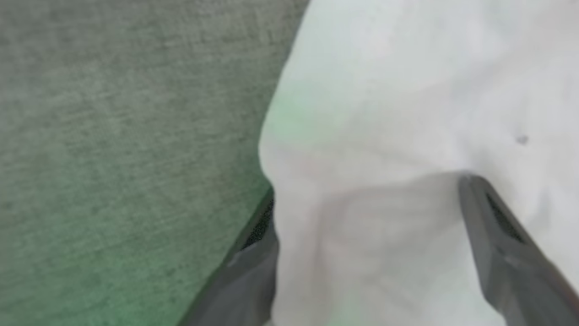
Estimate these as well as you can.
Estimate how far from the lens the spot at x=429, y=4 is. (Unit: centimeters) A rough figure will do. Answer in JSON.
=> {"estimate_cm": 9}
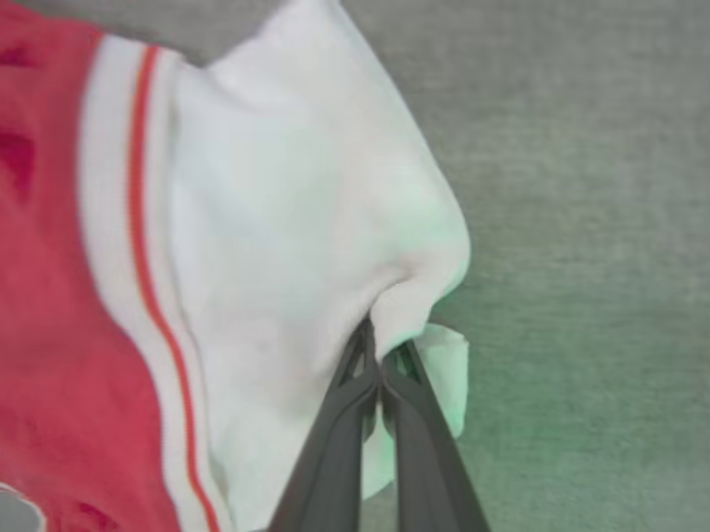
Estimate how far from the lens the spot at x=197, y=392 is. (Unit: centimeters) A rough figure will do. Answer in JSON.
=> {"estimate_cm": 11}
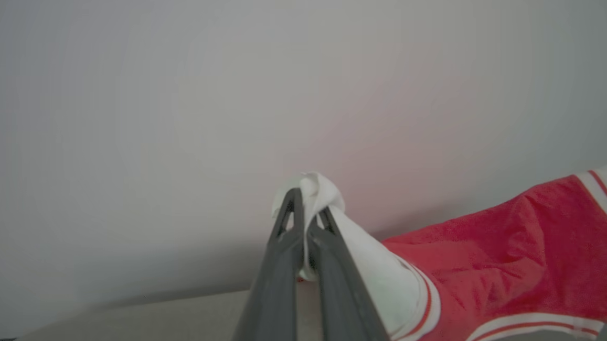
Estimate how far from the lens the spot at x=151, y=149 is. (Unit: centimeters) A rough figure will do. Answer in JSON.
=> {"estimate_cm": 28}
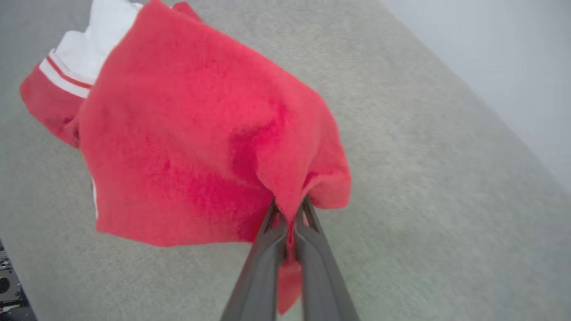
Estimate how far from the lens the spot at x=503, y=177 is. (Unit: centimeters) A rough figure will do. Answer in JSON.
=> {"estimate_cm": 20}
